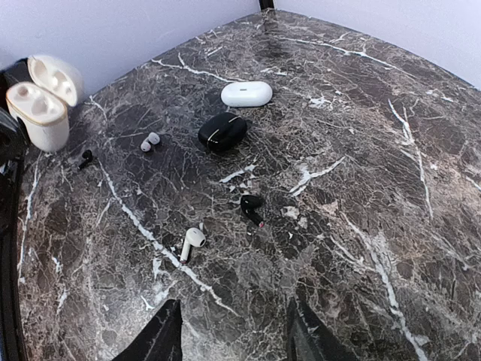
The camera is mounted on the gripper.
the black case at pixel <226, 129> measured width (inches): 2.0
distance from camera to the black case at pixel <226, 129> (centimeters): 27.4
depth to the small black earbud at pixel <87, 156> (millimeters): 340
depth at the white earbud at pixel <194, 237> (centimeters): 21.6
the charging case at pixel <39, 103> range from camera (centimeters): 11.0
